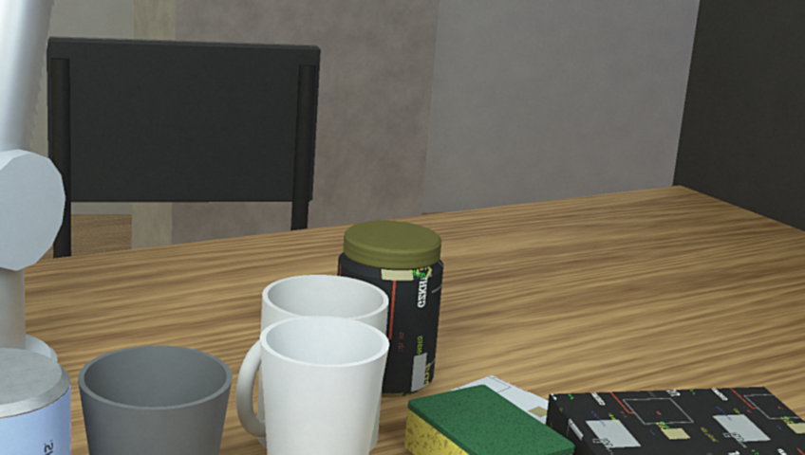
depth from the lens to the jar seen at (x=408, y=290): 0.82 metres
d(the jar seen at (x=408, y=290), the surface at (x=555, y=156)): 3.35 metres
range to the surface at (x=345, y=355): 0.69 metres
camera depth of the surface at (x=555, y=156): 4.11 metres
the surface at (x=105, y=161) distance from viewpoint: 1.90 metres
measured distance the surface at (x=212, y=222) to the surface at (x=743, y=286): 2.04 metres
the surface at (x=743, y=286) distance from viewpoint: 1.13 metres
